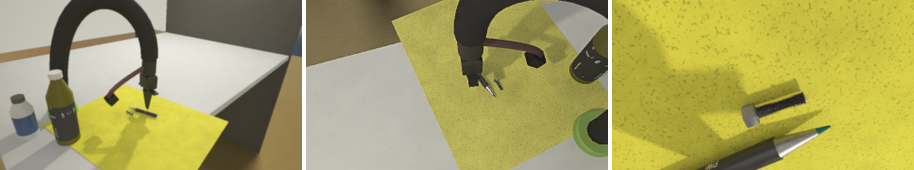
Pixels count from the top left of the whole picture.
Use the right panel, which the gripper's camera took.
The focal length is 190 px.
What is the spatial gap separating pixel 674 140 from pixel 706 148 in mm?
17

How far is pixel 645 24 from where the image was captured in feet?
0.216

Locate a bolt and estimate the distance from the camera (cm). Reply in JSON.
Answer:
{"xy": [756, 113], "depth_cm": 8.4}

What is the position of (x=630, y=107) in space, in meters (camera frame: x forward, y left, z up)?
(0.083, 0.059, -0.010)

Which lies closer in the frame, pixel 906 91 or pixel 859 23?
pixel 859 23

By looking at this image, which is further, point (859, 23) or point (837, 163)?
point (837, 163)

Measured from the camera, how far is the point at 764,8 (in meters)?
0.068

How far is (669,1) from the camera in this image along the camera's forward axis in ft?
0.208

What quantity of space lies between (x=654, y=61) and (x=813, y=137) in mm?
77

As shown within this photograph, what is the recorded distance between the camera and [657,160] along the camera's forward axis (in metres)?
0.103

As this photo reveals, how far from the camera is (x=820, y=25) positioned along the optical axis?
0.243 ft

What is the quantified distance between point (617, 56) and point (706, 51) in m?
0.033

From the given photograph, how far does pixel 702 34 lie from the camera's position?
0.230ft

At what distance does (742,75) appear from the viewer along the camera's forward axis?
8.1 cm

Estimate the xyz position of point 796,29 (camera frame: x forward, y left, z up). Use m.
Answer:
(0.074, -0.013, 0.021)

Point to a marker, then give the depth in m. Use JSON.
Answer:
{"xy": [737, 164], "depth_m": 0.097}

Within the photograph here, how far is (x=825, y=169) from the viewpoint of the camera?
12.6cm

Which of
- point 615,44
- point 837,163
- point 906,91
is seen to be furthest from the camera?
point 837,163
